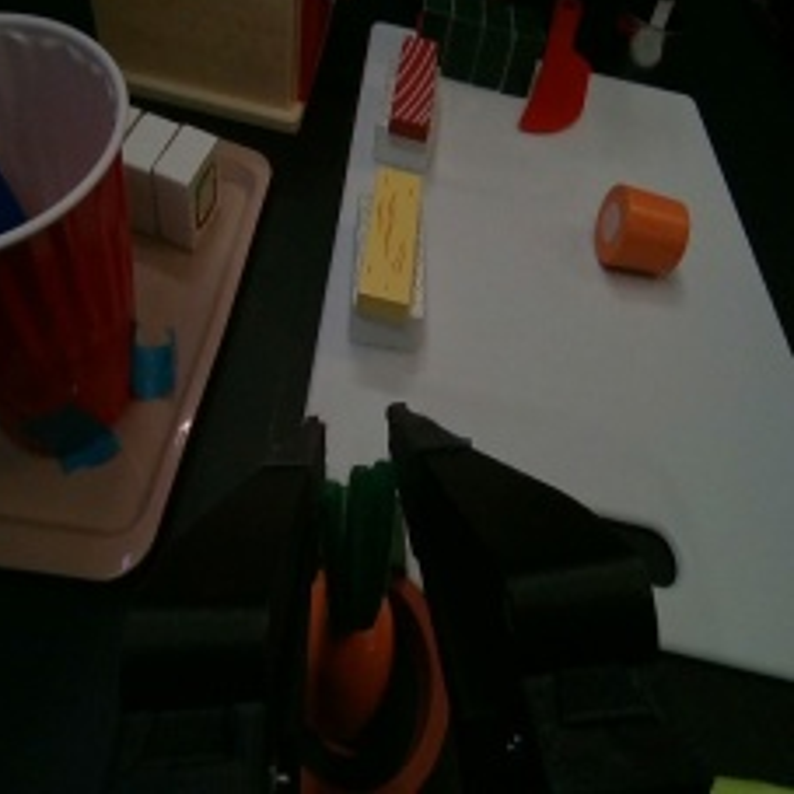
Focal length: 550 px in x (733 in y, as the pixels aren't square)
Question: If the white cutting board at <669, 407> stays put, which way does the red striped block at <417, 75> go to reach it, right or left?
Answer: right

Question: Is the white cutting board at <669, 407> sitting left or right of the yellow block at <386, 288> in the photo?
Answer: right

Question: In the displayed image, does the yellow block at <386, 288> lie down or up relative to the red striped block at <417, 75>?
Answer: down

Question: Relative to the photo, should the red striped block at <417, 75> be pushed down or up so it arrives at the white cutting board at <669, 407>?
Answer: down

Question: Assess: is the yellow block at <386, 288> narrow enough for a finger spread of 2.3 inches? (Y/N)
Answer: Y

